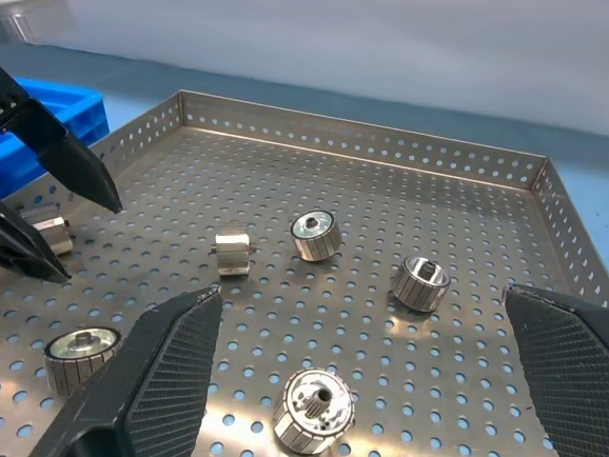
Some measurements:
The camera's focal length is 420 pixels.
The width across the metal roller near 420,283 works out to 33 mm.
From where the picture was taken, the metal roller near 420,283 is about 266 mm away.
